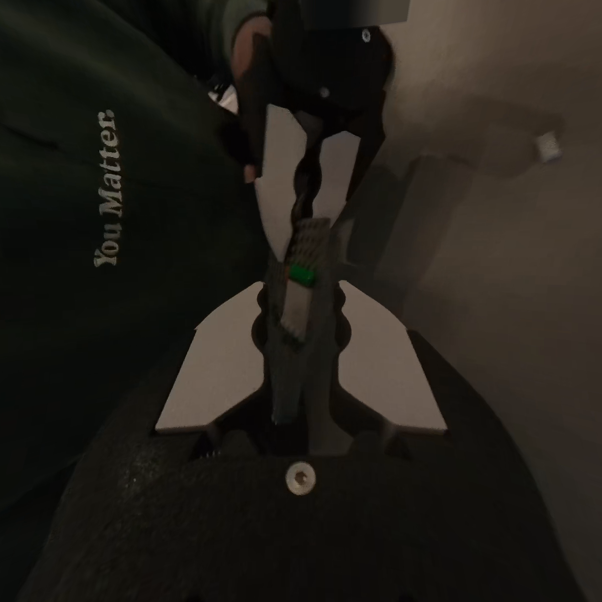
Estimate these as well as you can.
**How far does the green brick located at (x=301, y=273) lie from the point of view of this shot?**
151 mm.

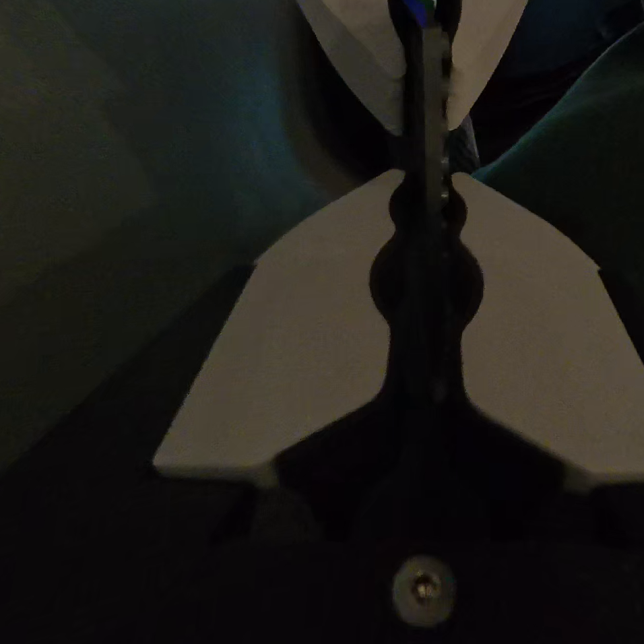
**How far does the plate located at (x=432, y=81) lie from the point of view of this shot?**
104 mm.

